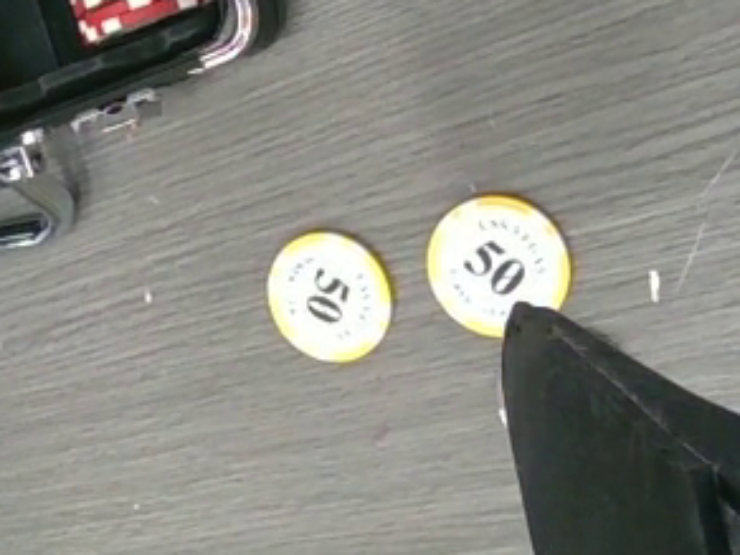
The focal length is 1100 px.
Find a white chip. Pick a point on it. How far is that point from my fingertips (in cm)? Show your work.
Where the fingertips would meet: at (221, 328), depth ≈ 14.9 cm
White chip: at (495, 257), depth ≈ 30.3 cm
Forward = object depth − fingertip depth = 30.3 − 14.9 = 15.4 cm
Right of the fingertips ≈ 7.2 cm
Down from the fingertips ≈ -0.2 cm
Straight-line distance = √(forward² + right² + down²) = √(15.4² + 7.2² + (-0.2)²) = 17.0 cm
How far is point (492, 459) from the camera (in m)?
0.318
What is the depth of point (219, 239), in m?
0.346
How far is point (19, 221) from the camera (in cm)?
37.9
